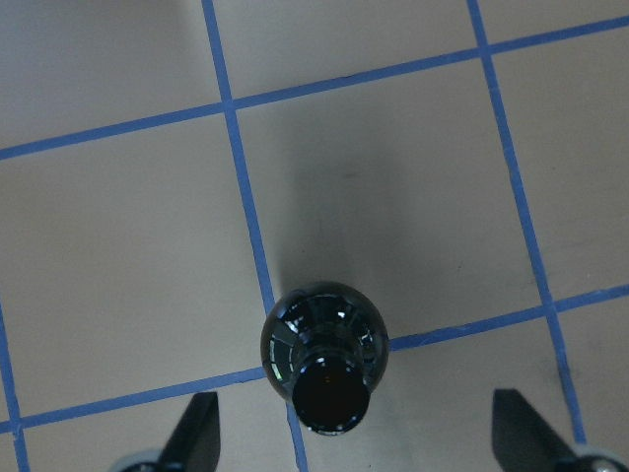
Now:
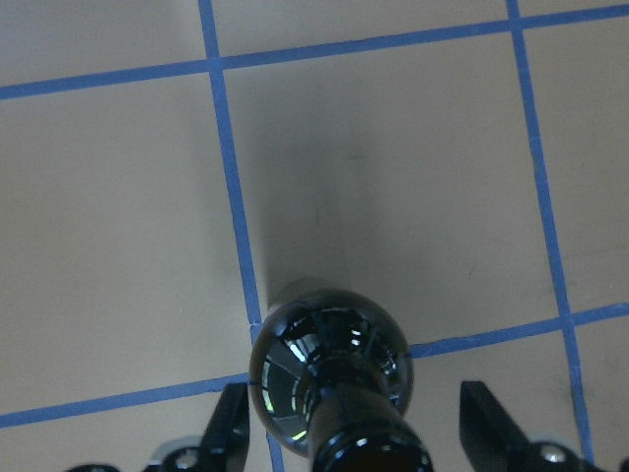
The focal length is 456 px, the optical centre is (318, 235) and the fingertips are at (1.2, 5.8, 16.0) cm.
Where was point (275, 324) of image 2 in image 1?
[278, 309]
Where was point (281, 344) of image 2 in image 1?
[282, 324]
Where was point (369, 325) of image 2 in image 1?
[352, 308]
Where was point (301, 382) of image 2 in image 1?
[294, 348]
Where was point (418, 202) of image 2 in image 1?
[408, 209]
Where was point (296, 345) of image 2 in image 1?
[293, 323]
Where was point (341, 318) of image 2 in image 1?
[330, 302]
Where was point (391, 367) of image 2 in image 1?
[369, 340]
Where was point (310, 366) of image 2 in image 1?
[300, 334]
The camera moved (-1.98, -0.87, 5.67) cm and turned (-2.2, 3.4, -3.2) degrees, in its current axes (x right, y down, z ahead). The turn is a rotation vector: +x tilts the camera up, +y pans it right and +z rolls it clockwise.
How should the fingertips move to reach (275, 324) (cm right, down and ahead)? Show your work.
Same point in image 1: (278, 309)
Lens distortion: small
With the camera's turn undone = (278, 309) rotated by (2.2, -3.4, 3.2) degrees = (247, 289)
Shift in y = 289 - 324 = -35 px
Pixels from centre = 289 - 235 = 54 px
Depth = (focal length · move down - pixels from centre · move ahead) / shift = (456 · (-0.87) - 54 · 5.67) / (-35) = (-396.72 - 306.18) / (-35) = -702.9 / (-35) = 20.1 cm
Right of the camera = (x - centre x) · depth / focal length = (275 - 318) · 20.1 / 456 = -1.9 cm
Down from the camera = (y - centre y) · depth / focal length = (324 - 235) · 20.1 / 456 = 3.9 cm
From the fingertips = (right, down, depth) - fingertips = (-1.9, 3.9, 20.1) - (1.2, 5.8, 16.0) = (-3.1, -1.9, 4.1) cm
Would closing now pinch that exact spot? no
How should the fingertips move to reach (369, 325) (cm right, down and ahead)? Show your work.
Same point in image 1: (352, 308)
Lens distortion: small
With the camera's turn undone = (352, 308) rotated by (2.2, -3.4, 3.2) degrees = (321, 291)
Shift in x = 321 - 369 = -48 px
Pixels from centre = 321 - 318 = 3 px
Depth = (focal length · move right - pixels from centre · move ahead) / shift = (456 · (-1.98) - 3 · 5.67) / (-48) = (-902.88 - 17.01) / (-48) = -919.89 / (-48) = 19.2 cm
Right of the camera = (x - centre x) · depth / focal length = (369 - 318) · 19.2 / 456 = 2.1 cm
Down from the camera = (y - centre y) · depth / focal length = (325 - 235) · 19.2 / 456 = 3.8 cm
From the fingertips = (right, down, depth) - fingertips = (2.1, 3.8, 19.2) - (1.2, 5.8, 16.0) = (0.9, -2.0, 3.2) cm
Would closing now pinch that exact spot? no
